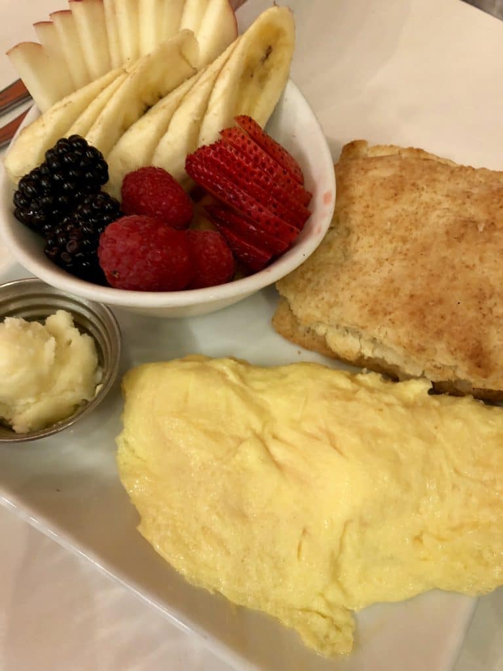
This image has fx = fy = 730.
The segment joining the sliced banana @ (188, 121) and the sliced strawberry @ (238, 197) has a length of 1.2 in.
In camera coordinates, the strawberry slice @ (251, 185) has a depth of 8.7 in.
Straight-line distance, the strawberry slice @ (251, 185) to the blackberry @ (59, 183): 2.2 in.
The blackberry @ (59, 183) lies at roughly 8.4 in from the camera.
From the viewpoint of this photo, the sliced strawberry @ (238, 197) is 8.7 in away.
